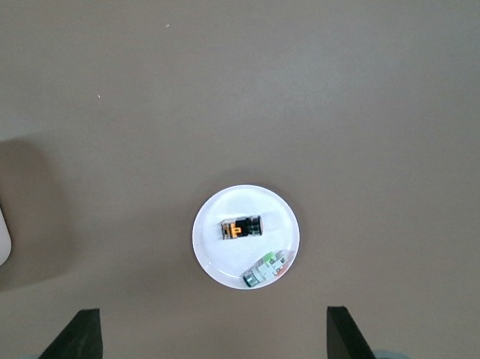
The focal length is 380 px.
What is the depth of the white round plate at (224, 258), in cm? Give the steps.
Physical span ≈ 18.5 cm
Edge pixels: (208, 273), (283, 199)
Span in pixels = √((283 - 208)² + (273 - 199)²) = 105 px
Depth = focal length · physical span / span in pixels = 380 · 18.5 / 105 = 67.0 cm
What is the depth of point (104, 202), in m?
0.677
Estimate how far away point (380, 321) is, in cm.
69.3
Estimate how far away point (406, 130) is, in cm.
65.6
